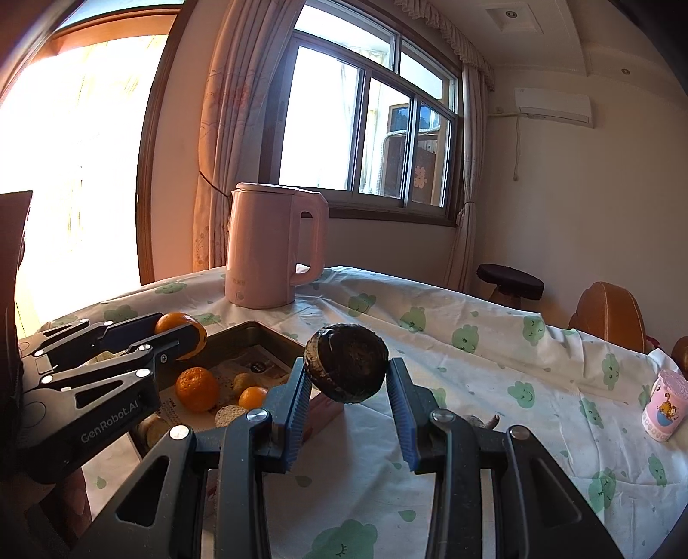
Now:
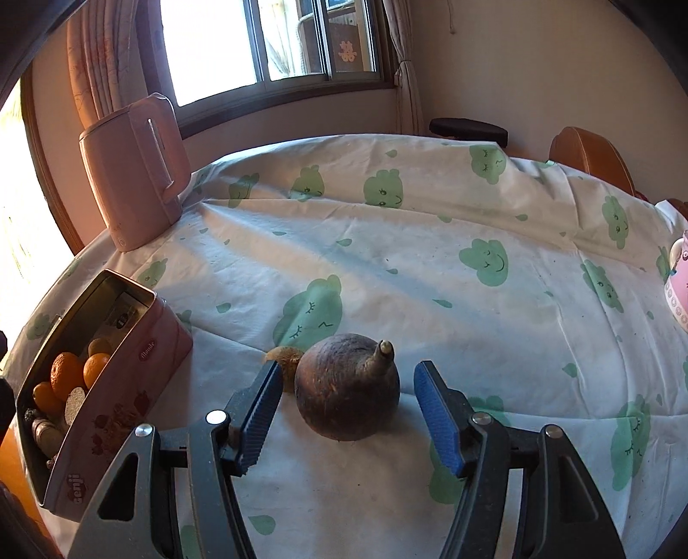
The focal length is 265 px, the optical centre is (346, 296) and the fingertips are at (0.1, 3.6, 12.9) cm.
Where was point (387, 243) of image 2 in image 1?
[467, 376]
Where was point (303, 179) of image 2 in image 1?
[411, 315]
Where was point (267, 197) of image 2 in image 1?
[383, 319]
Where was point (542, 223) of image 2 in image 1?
[559, 374]
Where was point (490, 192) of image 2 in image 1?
[531, 351]
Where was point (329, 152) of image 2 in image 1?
[433, 300]
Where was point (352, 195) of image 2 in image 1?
[444, 337]
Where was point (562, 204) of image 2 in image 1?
[574, 361]
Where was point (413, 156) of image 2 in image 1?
[488, 318]
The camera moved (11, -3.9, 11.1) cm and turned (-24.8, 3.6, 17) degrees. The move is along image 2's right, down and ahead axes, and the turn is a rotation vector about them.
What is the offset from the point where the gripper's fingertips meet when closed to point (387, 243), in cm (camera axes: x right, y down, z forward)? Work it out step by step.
In image 1: (467, 376)
Lens distortion: too large to triangulate
Depth: about 22.1 cm
Right of the camera = (x - centre x) * depth / focal length = (387 - 346) * 22.1 / 265 = 3.4 cm
Down from the camera = (y - centre y) * depth / focal length = (243 - 296) * 22.1 / 265 = -4.4 cm
Offset = (right, down, depth) - fingertips = (3.4, -4.4, 22.1) - (0.1, 3.6, 12.9) = (3.3, -8.0, 9.2) cm
Between the fingers? no
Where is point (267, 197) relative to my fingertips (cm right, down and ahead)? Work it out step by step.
In image 1: (383, 319)
Lens distortion: too large to triangulate
Depth: about 29.4 cm
Right of the camera: about -9.7 cm
Down from the camera: about -12.0 cm
Offset = (right, down, depth) - fingertips = (-9.7, -12.0, 29.4) - (0.1, 3.6, 12.9) = (-9.8, -15.6, 16.5) cm
Between the fingers? no
